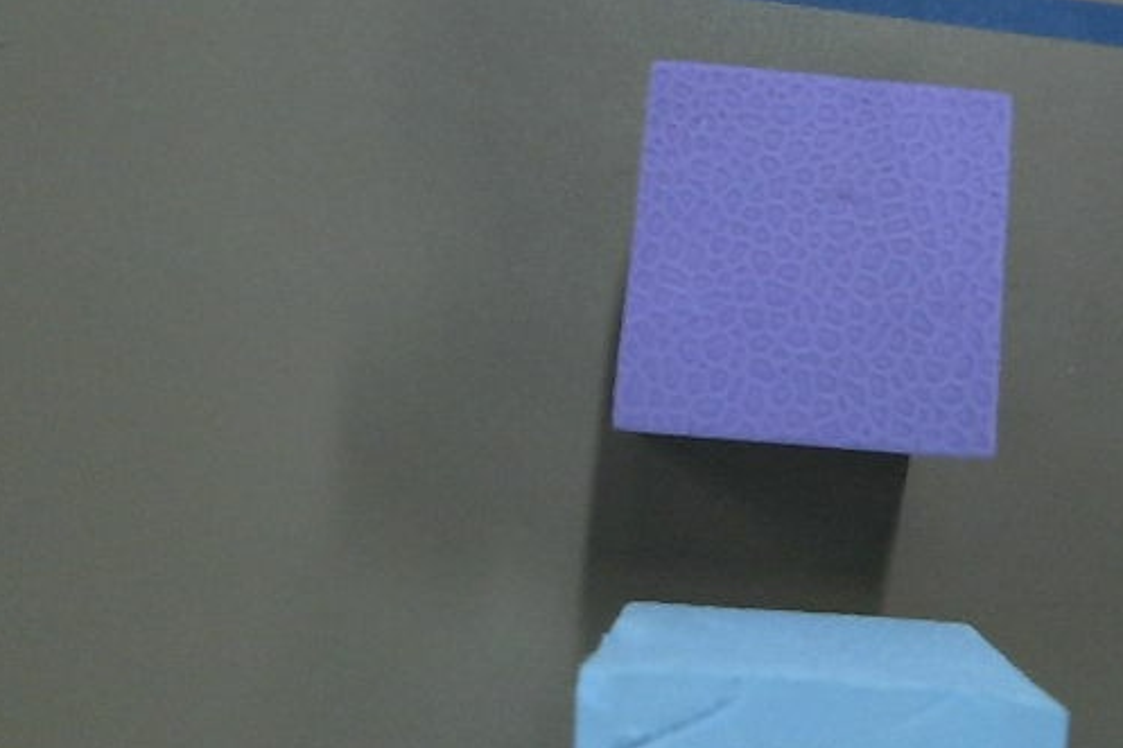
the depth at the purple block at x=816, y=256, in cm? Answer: Roughly 16.8 cm.
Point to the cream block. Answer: I can't answer that: there isn't a cream block in the photo.
